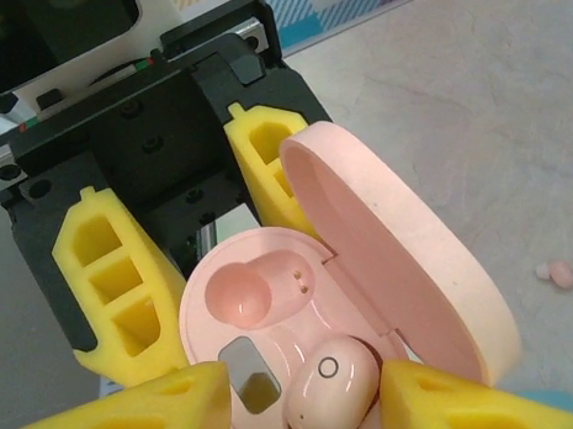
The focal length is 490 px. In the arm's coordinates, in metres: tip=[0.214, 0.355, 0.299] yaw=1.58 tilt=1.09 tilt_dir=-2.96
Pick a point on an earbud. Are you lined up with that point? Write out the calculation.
Earbud: at (332, 393)
Where the gripper would land if lowered straight down: (305, 386)
Error right in the image: about 0.006 m
Error up in the image: about -0.002 m
Image right, in the arm's axes = (cos(yaw), sin(yaw)) = (cos(1.58), sin(1.58)) = (-0.009, 1.000)
Image up, in the arm's axes = (-sin(yaw), cos(yaw)) = (-1.000, -0.009)
Move = error right * image right + error up * image up = 0.006 * (-0.009, 1.000) + (-0.002) * (-1.000, -0.009) = (0.002, 0.006) m
Goal = tip + move = (0.214, 0.355) + (0.002, 0.006) = (0.216, 0.361) m
Distance to move = sqrt(0.002^2 + 0.006^2) = 0.006 m
Lined up (within 0.02 m)? 0.006 < 0.02, so yes
